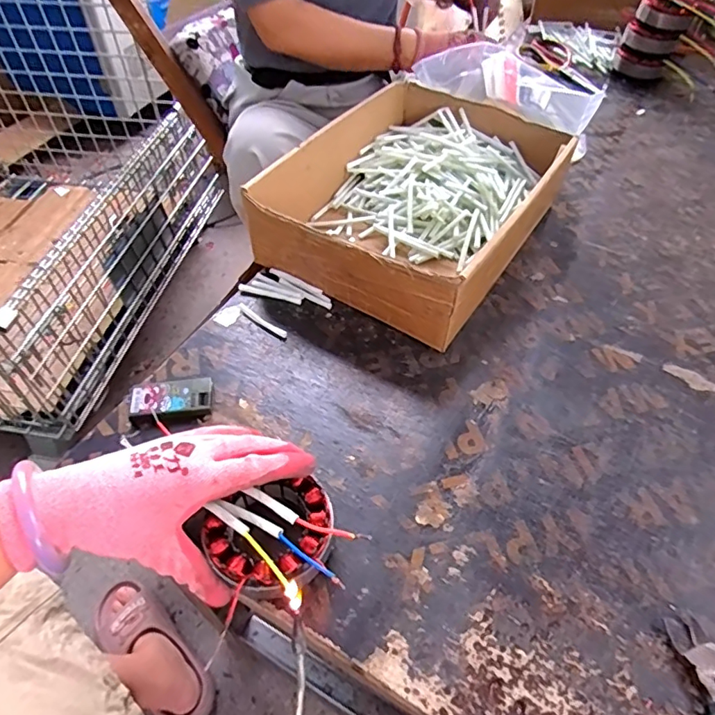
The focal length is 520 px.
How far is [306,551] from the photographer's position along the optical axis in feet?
1.107

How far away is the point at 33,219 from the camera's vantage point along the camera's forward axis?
1.396 m

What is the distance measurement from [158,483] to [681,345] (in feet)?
1.610

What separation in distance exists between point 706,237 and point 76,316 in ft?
3.241

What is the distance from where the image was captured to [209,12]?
1.026 metres

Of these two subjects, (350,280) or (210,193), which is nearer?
(350,280)

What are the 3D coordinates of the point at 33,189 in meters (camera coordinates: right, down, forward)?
(-0.923, -0.478, 1.480)

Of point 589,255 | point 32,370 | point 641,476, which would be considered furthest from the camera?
point 32,370

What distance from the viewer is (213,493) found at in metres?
0.332

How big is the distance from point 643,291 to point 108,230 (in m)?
0.923

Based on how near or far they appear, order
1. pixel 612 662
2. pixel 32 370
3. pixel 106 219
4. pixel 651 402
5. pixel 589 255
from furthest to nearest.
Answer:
pixel 106 219 > pixel 32 370 > pixel 589 255 > pixel 651 402 > pixel 612 662

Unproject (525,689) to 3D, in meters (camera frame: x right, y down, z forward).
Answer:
(0.104, 0.207, 0.323)

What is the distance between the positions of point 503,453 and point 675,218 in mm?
433

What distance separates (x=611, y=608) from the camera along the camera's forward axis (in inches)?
13.95

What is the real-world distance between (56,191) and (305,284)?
1269 millimetres

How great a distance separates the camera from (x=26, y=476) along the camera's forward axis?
0.989ft

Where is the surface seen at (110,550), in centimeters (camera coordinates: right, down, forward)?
(-14.7, 11.4, 30.8)

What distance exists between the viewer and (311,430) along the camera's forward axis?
1.435 feet

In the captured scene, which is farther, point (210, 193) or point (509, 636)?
point (210, 193)

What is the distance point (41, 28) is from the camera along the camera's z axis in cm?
115.1

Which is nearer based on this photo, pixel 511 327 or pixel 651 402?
pixel 651 402

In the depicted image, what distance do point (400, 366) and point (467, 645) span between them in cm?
23.1

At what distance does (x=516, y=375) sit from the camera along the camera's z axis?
0.481 meters
